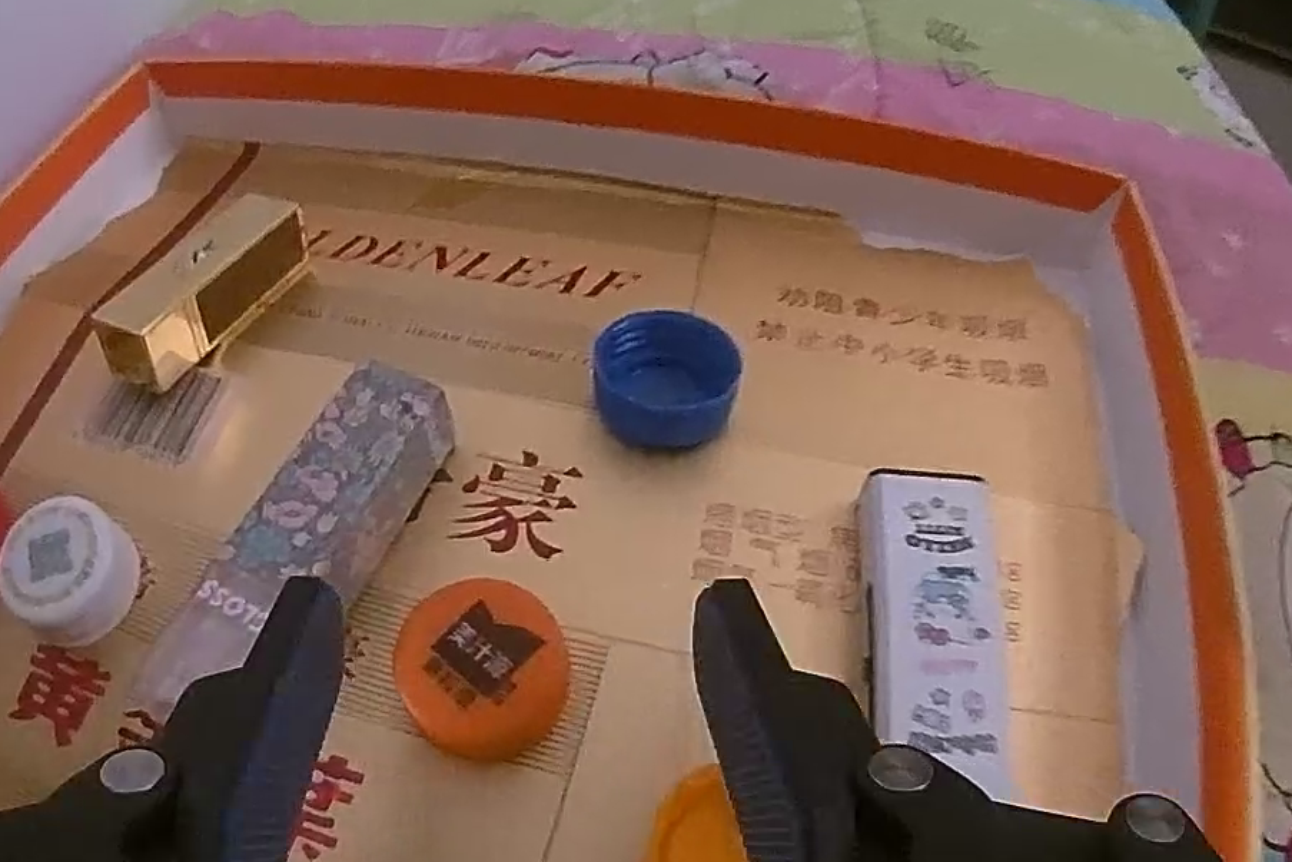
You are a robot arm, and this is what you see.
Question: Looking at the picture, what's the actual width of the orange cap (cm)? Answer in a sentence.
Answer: The true width of the orange cap is 2.9 cm.

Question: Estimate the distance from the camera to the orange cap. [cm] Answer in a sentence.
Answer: The orange cap sits 13.8 cm from the camera.

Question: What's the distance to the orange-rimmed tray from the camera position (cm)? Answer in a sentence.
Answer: From the lens, the orange-rimmed tray is about 16.1 cm away.

